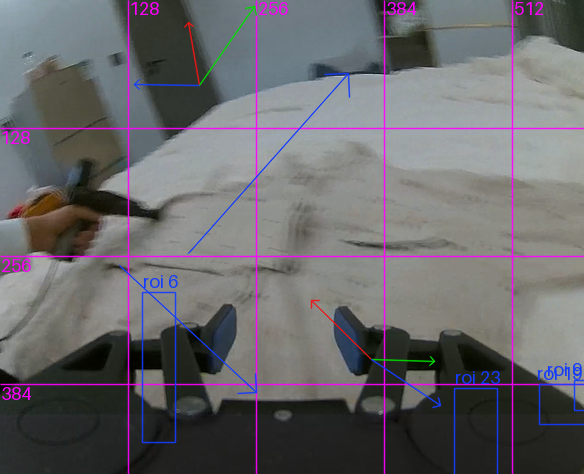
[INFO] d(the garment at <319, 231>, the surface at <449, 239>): 6.1 inches.
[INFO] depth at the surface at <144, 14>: 79.2 inches.
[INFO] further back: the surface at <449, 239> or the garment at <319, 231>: The garment at <319, 231>.
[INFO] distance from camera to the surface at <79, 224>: 17.8 inches.
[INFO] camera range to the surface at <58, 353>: 12.3 inches.
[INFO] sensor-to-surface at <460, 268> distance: 10.6 inches.
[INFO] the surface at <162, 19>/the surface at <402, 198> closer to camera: The surface at <402, 198>.
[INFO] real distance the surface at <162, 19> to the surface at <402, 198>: 112.1 inches.
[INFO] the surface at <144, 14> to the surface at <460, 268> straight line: 115.5 inches.
